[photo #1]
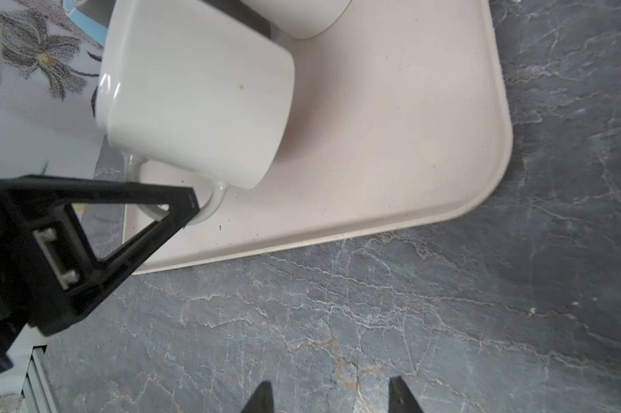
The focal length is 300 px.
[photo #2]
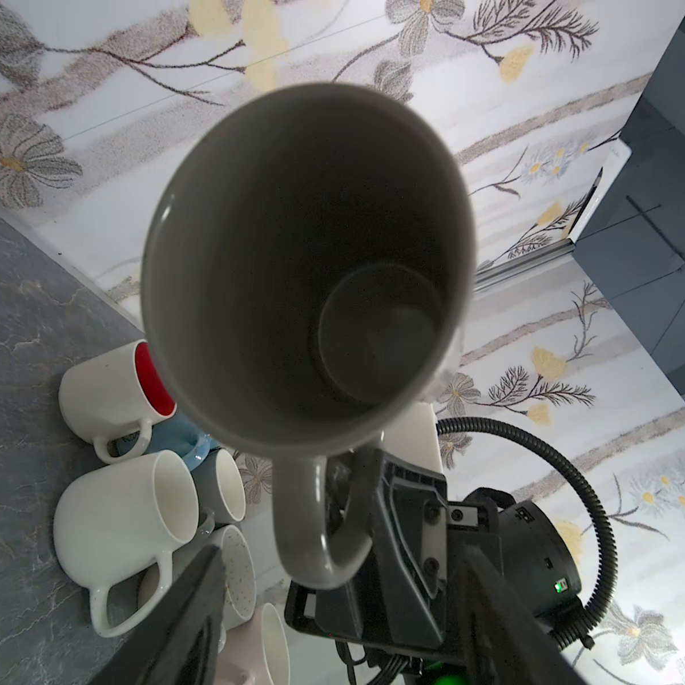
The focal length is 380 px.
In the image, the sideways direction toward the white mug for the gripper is left.
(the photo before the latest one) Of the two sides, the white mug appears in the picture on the left.
